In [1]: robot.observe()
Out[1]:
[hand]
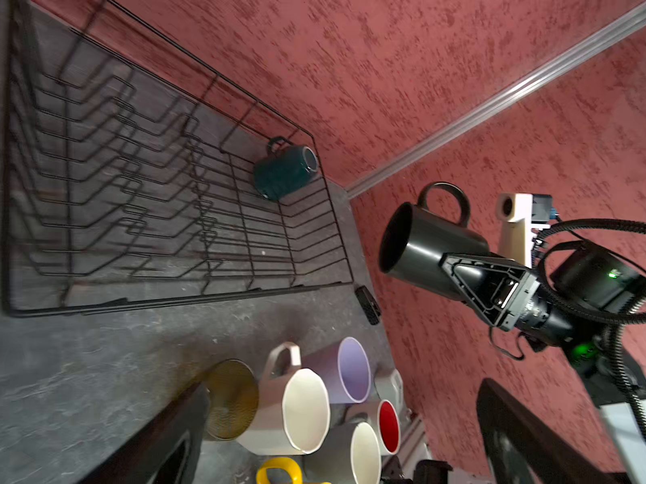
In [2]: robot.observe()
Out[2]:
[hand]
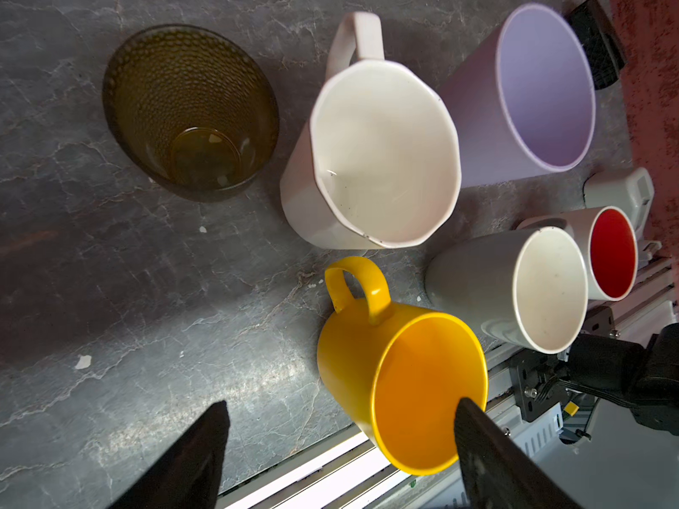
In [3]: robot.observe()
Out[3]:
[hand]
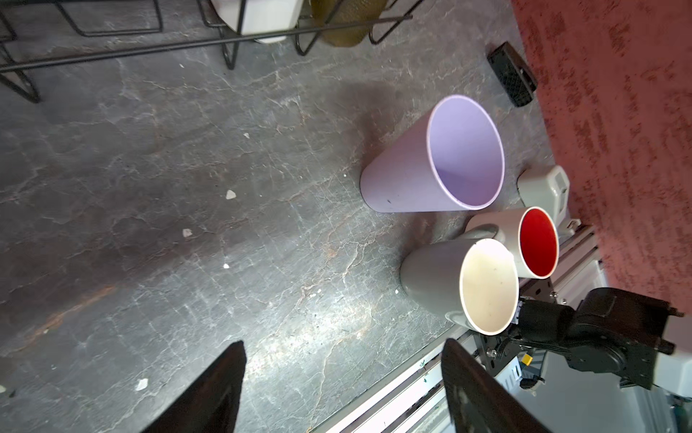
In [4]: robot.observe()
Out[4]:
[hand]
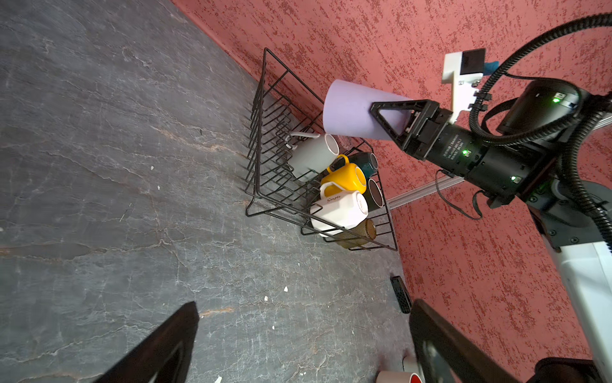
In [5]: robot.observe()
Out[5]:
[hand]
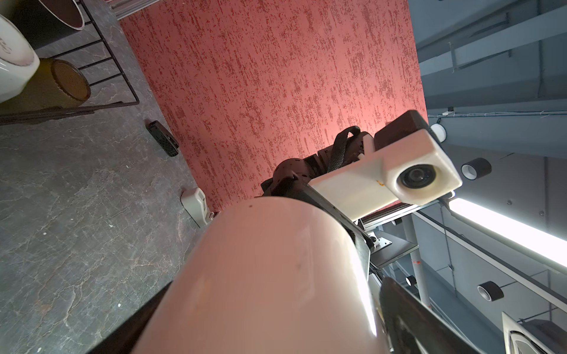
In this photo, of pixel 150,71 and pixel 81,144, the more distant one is pixel 150,71.
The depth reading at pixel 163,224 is 49 centimetres.
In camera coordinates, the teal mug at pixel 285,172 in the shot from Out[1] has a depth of 53 centimetres.
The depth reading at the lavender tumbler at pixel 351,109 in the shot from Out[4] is 34 centimetres.
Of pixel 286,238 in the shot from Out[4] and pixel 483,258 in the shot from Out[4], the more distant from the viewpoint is pixel 483,258 in the shot from Out[4].
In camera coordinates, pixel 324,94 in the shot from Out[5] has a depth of 76 centimetres.
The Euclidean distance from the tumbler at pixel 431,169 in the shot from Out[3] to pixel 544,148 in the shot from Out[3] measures 45 centimetres.
